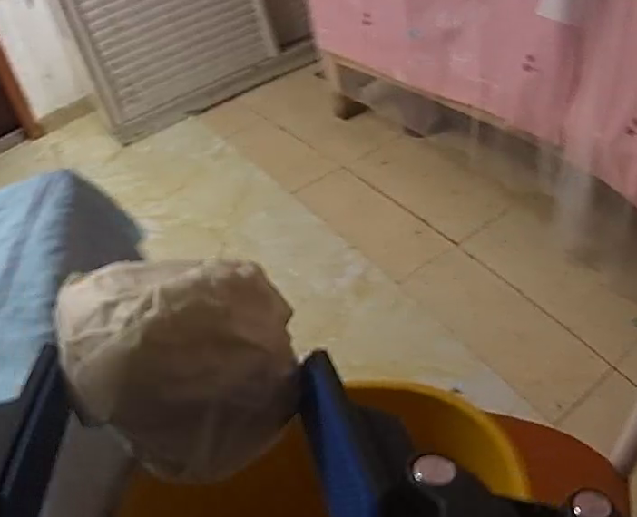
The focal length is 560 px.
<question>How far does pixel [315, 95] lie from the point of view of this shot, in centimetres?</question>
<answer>Around 210.5 centimetres.</answer>
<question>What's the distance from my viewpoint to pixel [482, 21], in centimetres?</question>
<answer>Its depth is about 117.0 centimetres.</answer>
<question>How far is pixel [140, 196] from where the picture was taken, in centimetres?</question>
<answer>It's roughly 179.1 centimetres from the lens.</answer>
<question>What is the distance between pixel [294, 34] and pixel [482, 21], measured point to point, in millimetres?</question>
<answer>Somewhere around 1327 millimetres.</answer>
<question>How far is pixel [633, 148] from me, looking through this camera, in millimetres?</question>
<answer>Pixel [633, 148] sits about 928 millimetres away.</answer>
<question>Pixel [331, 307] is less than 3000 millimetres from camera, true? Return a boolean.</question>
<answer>True</answer>
